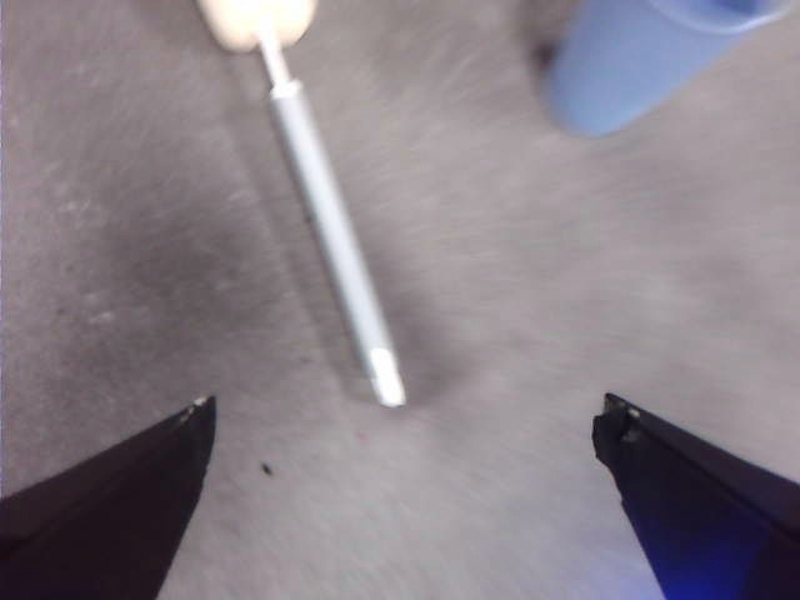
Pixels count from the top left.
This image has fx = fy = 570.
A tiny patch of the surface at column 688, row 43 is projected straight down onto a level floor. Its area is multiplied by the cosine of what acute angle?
76 deg.
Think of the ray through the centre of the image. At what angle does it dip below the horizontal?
67 deg.
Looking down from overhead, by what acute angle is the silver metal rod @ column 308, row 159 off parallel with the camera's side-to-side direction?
69 deg.
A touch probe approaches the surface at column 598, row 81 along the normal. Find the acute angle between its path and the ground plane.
11 deg.
